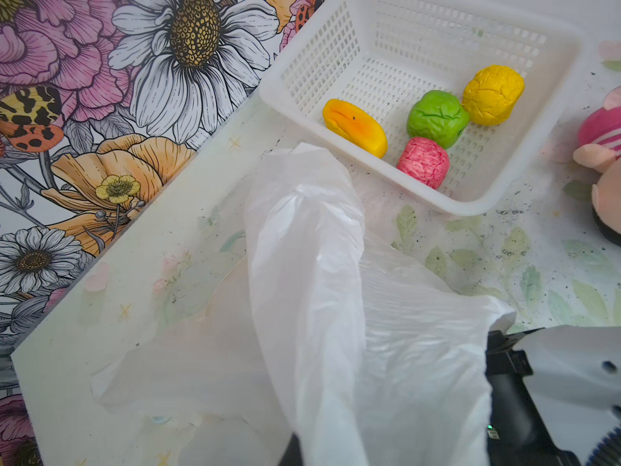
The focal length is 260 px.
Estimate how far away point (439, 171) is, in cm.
32.7
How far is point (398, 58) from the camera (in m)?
0.462
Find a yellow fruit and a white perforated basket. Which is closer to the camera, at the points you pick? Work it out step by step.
Yellow fruit: at (493, 91), depth: about 33.7 cm
White perforated basket: at (372, 52), depth: about 48.0 cm
Depths: 33.7 < 48.0
Closer: yellow fruit
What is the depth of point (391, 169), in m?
0.293
